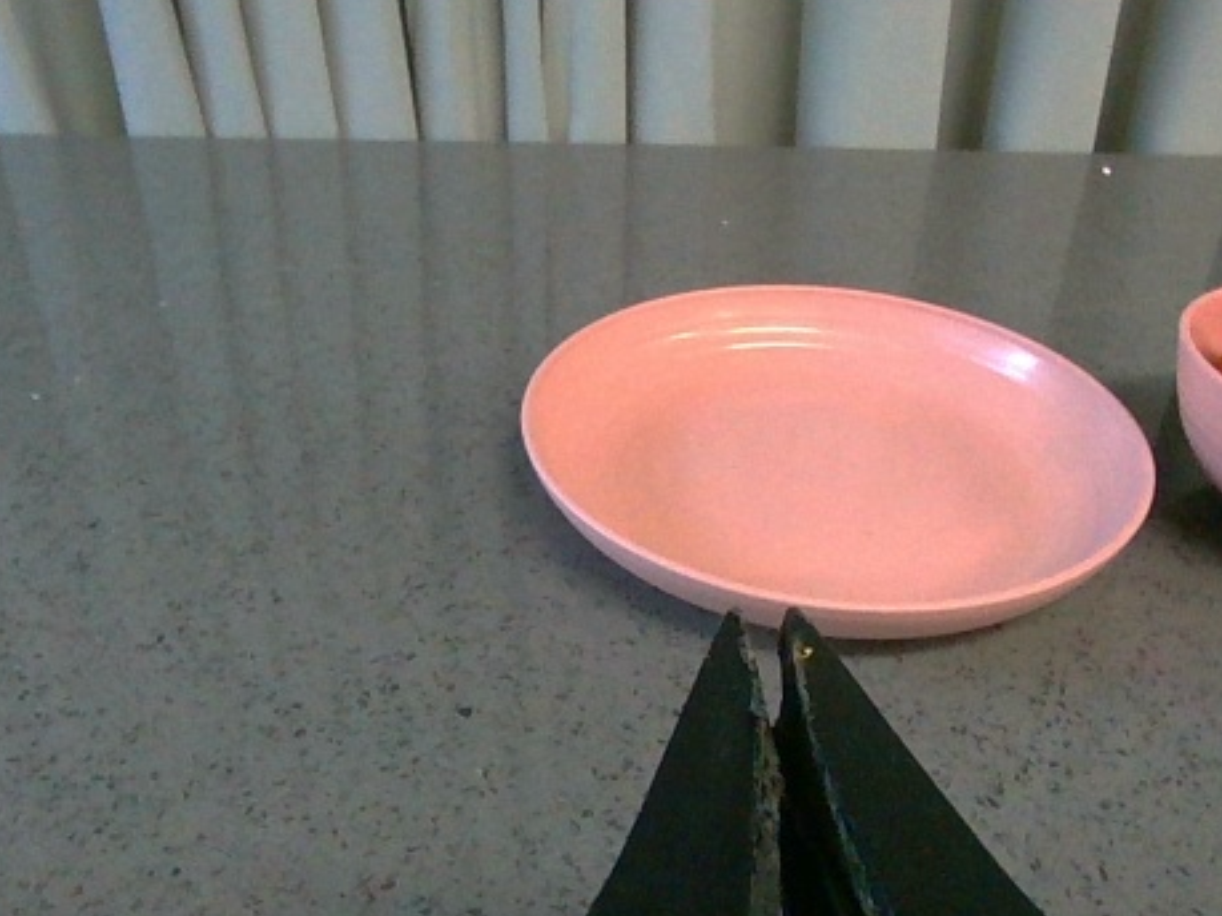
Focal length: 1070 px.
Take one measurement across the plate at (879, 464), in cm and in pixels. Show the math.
Actual span ≈ 18.2 cm
Opposite edges: (524, 413), (1145, 508)
Span in the image = √((1145 - 524)² + (508 - 413)²) = 628 px
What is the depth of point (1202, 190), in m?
0.66
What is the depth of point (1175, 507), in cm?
34.6
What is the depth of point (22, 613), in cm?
28.9
